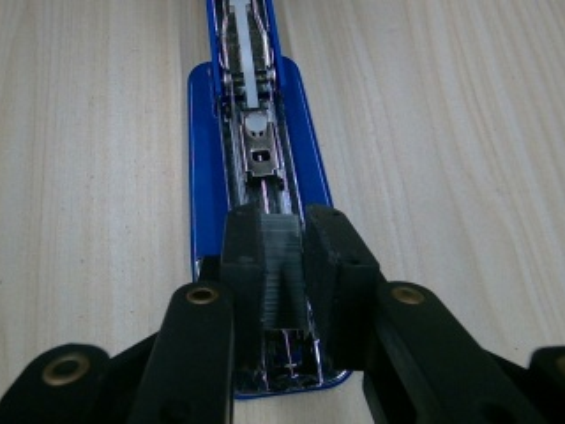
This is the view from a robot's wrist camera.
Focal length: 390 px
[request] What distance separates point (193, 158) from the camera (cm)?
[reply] 14.8 cm
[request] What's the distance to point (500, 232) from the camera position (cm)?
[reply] 16.4 cm
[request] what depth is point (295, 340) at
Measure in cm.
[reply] 10.1 cm
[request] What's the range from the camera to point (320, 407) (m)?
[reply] 0.140 m
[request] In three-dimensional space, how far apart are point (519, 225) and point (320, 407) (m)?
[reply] 0.109 m
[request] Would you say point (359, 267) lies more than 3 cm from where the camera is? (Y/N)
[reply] Y
